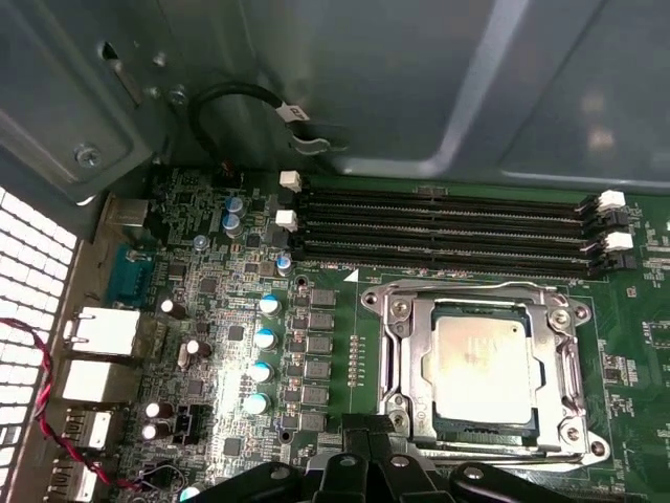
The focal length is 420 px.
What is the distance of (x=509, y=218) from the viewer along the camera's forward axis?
0.654 ft

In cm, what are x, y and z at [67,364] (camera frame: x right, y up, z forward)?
(-9.9, -4.0, 15.2)

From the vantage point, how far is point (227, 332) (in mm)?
184

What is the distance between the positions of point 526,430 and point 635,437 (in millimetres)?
47

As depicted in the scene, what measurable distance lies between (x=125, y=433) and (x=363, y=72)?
0.565ft

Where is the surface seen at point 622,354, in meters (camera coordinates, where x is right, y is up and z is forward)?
(0.126, -0.043, 0.179)

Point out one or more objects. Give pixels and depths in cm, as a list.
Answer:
- cpu cover (397,341): 17.7 cm

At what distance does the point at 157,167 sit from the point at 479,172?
16.3 centimetres

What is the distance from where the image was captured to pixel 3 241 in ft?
0.409

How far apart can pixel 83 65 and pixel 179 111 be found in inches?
2.04

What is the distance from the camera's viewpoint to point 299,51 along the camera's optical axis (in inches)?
5.70

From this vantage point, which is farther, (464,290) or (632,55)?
(464,290)

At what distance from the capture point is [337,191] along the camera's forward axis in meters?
0.203

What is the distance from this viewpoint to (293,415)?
171 millimetres

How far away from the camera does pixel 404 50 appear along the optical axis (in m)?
0.141

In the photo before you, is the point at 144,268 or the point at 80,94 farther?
the point at 144,268

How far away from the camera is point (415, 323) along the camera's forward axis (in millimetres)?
178

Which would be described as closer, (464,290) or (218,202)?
(464,290)
